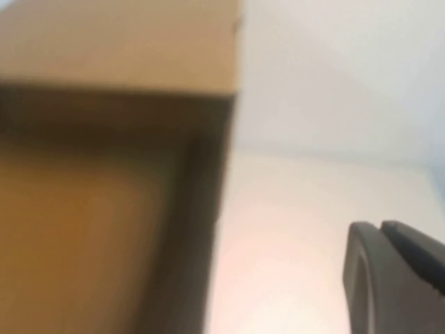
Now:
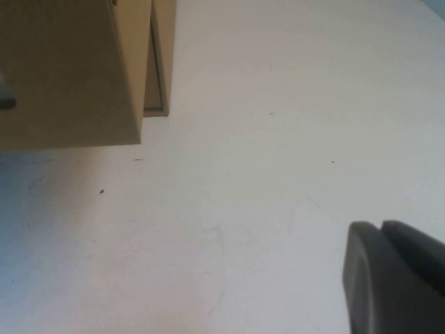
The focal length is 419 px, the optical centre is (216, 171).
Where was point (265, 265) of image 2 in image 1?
out of view
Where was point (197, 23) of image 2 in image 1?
[244, 184]
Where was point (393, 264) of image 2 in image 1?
on the gripper
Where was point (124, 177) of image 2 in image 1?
out of view
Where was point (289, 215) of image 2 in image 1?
out of view
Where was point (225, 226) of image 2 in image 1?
out of view
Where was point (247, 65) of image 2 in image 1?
[280, 249]
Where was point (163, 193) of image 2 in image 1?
out of view
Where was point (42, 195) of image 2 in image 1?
out of view
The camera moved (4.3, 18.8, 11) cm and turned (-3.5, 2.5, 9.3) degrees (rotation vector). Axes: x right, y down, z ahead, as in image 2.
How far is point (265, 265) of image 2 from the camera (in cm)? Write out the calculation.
Same point in image 1: out of view, so can't triangulate
Depth ≈ 28.0 cm
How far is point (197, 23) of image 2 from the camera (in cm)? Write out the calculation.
Same point in image 1: (244, 184)
Lens distortion: small
Corrected for the turn = (244, 184) rotated by (3.5, -2.5, -9.3) degrees = (225, 155)
Parallax in y = 155 − 23 = 132 px
Pixels from centre = 155 − 171 = -16 px
Depth = (focal length × move down − pixels from centre × move ahead) ÷ parallax = (419 × 18.8 − (-16) × 11) ÷ 132 = (7877.2 − (-176)) ÷ 132 = 8053.2 ÷ 132 = 61.0 cm
